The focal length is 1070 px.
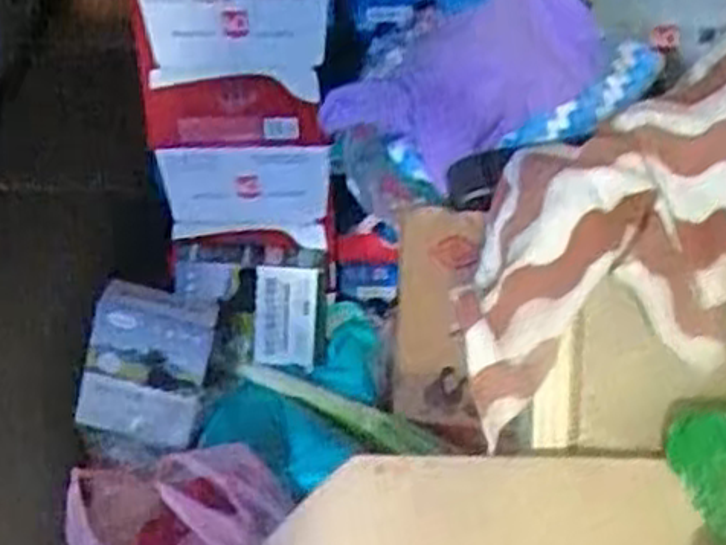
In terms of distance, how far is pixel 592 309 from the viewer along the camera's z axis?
0.80 meters

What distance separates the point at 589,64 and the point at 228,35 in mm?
445

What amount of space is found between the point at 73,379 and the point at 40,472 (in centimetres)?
18.4

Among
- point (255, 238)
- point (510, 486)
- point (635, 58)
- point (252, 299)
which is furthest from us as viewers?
point (255, 238)

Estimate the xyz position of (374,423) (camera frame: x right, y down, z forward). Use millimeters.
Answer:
(15, 198, 1406)

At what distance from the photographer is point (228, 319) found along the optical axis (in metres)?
1.46

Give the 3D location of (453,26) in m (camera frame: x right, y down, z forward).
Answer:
(0.108, -0.292, 1.275)

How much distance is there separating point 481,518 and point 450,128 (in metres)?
0.59

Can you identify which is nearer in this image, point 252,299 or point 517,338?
point 517,338

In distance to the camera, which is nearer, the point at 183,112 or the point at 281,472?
the point at 281,472

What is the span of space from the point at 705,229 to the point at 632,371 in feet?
0.44

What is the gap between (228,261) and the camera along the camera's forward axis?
4.825 feet

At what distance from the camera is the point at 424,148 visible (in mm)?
1278

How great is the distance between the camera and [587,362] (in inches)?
32.96

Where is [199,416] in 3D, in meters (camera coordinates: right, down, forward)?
(-0.225, 0.197, 1.491)

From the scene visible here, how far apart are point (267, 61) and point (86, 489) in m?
0.59

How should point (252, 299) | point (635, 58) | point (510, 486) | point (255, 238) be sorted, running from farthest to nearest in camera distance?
point (255, 238)
point (252, 299)
point (635, 58)
point (510, 486)

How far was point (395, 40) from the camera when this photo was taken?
4.401ft

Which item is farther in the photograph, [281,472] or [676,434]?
[281,472]

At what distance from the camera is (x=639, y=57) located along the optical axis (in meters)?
1.25

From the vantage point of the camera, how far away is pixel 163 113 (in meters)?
1.49

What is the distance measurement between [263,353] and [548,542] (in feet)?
2.77

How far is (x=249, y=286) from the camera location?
143.8 cm
